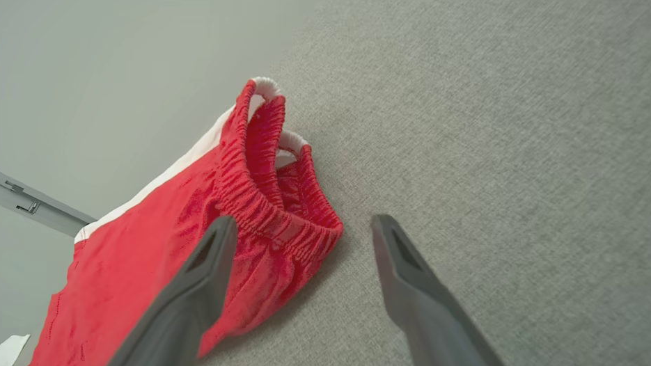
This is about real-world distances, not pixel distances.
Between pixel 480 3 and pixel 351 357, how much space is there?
7.71 inches

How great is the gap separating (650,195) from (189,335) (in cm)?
14.3

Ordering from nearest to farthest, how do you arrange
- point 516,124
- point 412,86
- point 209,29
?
point 516,124, point 412,86, point 209,29

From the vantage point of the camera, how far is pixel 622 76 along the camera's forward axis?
13.5cm

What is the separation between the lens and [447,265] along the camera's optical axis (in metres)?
0.14

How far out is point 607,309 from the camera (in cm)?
11.0

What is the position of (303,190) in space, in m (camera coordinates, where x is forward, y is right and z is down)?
(0.190, -0.012, 0.004)

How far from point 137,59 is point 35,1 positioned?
0.17m

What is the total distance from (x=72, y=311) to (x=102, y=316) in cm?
4.9

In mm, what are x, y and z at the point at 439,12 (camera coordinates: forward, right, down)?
(217, 68, -102)

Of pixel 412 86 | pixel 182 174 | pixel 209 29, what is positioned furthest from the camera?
pixel 209 29

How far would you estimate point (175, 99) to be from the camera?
2.181 ft

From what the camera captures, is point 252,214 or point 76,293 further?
point 76,293

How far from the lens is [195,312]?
73mm

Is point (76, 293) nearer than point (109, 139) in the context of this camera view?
Yes

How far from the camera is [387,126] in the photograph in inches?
7.54

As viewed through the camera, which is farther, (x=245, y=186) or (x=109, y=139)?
(x=109, y=139)

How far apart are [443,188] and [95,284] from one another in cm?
25.1

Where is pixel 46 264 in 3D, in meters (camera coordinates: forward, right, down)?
(0.707, -0.631, 0.184)

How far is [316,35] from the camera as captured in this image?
1.032 ft

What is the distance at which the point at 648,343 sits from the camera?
102mm

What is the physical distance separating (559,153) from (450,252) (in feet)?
0.18

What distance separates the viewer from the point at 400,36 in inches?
8.97
